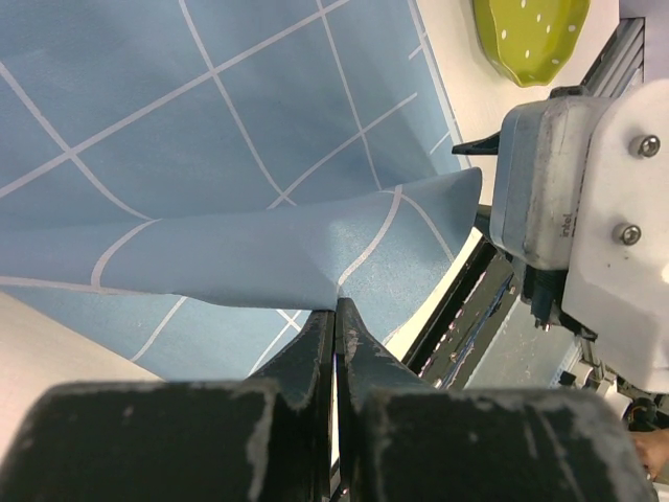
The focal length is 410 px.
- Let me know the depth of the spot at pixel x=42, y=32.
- approximately 167 mm
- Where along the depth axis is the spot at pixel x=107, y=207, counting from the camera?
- approximately 202 mm
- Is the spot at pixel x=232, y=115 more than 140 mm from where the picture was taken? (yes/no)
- yes
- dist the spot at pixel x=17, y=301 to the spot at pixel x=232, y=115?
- approximately 141 mm
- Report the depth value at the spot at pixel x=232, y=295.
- approximately 153 mm
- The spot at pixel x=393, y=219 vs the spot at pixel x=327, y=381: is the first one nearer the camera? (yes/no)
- no
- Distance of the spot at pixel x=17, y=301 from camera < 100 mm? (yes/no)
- no
